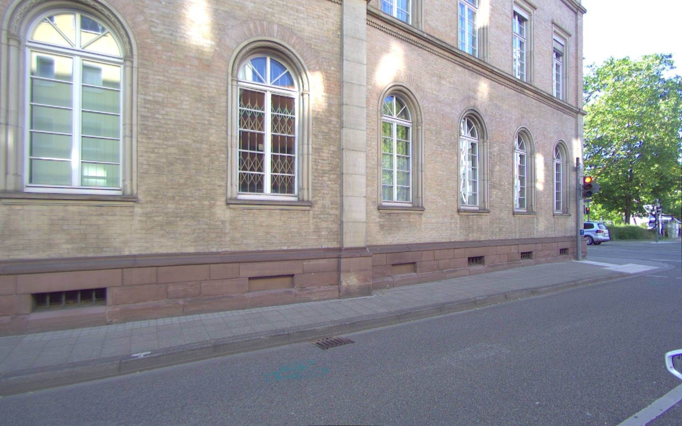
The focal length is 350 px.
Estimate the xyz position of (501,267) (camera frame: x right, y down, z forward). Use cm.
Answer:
(478, 153, 1060)

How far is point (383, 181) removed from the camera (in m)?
8.34

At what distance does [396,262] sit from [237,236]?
12.8 ft

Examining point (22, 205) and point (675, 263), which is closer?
point (22, 205)

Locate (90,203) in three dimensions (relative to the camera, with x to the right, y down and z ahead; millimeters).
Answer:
(-3646, -170, 5039)

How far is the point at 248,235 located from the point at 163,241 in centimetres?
133

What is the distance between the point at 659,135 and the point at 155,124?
113 feet

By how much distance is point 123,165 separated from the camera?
523 centimetres

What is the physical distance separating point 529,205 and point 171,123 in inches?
456

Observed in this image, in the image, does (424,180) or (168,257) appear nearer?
(168,257)

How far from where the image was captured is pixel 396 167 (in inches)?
343

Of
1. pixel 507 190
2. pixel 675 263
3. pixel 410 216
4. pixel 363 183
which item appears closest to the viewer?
pixel 363 183

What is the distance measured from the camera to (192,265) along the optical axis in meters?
5.63

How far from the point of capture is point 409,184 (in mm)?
8830

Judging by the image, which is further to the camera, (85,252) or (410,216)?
(410,216)

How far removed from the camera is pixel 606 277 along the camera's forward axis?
390 inches

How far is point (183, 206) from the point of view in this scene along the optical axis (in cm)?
561

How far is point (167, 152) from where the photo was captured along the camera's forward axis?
217 inches

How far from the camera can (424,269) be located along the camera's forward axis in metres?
8.69

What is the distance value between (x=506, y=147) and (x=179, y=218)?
10.0 meters

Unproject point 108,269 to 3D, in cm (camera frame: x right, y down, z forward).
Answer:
(-342, 76, 509)

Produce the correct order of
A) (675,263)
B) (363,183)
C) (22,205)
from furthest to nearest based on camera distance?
(675,263), (363,183), (22,205)

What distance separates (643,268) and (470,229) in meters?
6.60
